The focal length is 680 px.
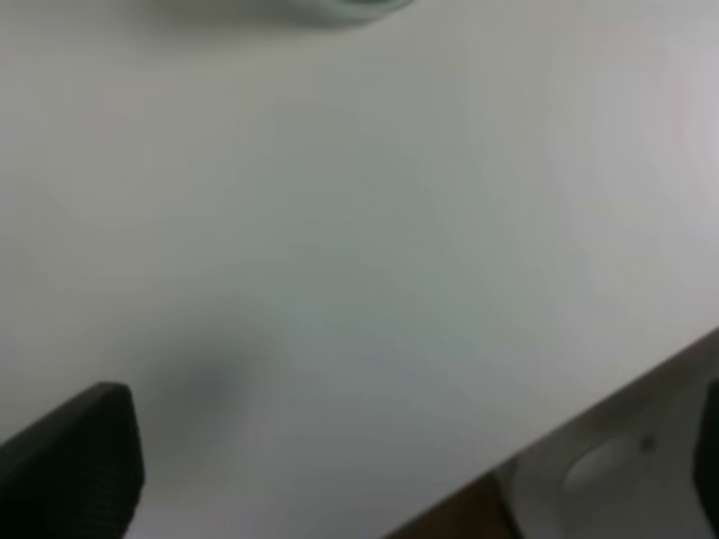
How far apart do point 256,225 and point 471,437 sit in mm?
128

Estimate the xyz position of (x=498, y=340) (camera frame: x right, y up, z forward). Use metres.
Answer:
(0.056, -0.030, 0.275)

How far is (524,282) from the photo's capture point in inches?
10.70

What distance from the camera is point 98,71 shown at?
0.22 meters

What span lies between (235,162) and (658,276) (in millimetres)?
180

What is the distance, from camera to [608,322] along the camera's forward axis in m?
0.28

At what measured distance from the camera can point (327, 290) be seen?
24.4 cm

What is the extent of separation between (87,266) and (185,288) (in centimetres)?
3.2

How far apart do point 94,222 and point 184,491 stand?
104 mm

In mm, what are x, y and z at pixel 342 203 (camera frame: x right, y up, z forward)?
(-6, 21, 238)

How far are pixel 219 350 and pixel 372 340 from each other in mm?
57

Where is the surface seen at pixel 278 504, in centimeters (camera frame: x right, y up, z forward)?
(-3.1, -9.2, 26.5)

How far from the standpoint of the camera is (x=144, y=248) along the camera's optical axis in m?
0.23

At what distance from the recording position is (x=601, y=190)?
0.892ft

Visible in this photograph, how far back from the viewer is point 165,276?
9.01 inches

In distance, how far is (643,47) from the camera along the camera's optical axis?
0.859 ft

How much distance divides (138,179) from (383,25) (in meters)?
0.10

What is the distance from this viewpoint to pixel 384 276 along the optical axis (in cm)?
24.9
